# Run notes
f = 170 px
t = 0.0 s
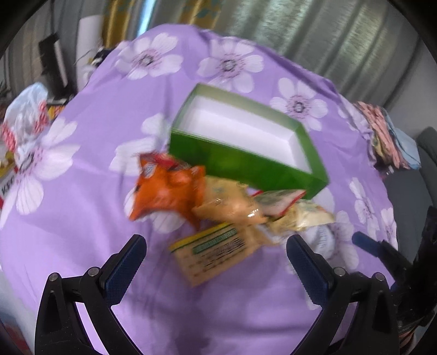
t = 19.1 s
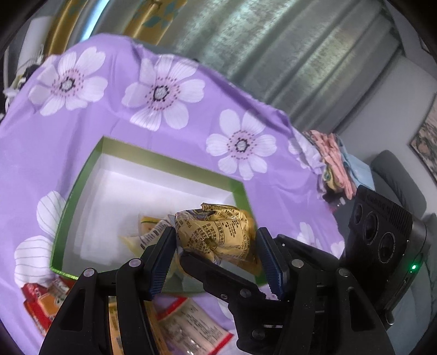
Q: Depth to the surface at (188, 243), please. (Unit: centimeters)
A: 10.0 centimetres.
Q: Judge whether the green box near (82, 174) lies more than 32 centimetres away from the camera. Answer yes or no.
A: No.
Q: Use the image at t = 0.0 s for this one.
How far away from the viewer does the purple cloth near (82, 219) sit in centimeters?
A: 15.4 centimetres.
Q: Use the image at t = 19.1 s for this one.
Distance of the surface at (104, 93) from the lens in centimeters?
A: 33.1 centimetres.
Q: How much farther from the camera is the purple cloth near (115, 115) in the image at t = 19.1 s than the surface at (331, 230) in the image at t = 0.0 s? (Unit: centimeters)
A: 8.3 centimetres.
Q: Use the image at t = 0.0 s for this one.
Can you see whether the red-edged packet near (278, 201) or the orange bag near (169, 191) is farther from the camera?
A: The red-edged packet.
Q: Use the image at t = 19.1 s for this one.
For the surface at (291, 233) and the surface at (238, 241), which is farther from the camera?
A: The surface at (291, 233).
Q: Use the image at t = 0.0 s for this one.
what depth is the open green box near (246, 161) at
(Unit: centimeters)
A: 22.6 centimetres.
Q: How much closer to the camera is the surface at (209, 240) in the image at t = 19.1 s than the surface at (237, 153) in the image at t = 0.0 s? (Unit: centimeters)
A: 11.9 centimetres.
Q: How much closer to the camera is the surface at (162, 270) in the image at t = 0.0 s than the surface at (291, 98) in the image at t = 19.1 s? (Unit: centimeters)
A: 75.6 centimetres.
